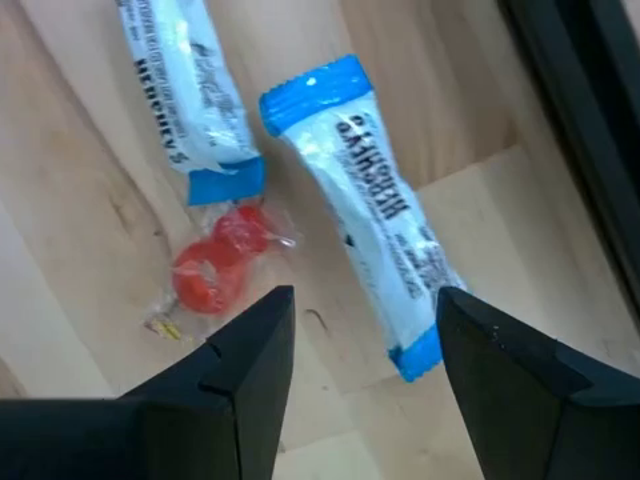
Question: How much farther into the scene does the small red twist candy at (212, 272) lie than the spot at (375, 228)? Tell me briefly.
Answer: Just about 2.9 cm.

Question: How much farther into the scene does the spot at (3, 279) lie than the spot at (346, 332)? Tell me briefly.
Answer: Just about 2.9 cm.

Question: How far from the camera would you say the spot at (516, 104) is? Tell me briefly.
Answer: Close to 12.1 cm.

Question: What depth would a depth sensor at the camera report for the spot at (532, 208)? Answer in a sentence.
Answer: Its depth is about 12.6 cm.

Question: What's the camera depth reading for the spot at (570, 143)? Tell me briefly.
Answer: 11.9 cm.

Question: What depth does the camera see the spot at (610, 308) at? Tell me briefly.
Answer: 12.7 cm or so.

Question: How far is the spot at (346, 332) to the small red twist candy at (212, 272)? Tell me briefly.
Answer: Straight line: 5.0 cm.

